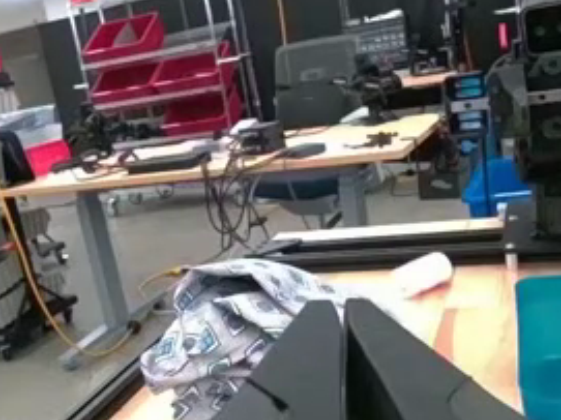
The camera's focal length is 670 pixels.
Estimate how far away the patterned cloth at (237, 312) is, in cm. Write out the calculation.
Actual span ≈ 13.2 cm
Endpoints: (150, 386), (291, 268)
Span in the image = √((291 − 150)² + (386 − 268)²) = 184 px
Depth = focal length × actual span / span in the image = 670 × 13.2 / 184 = 48.1 cm
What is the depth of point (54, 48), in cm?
535.4
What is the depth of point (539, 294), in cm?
51.0
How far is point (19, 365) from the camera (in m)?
2.82
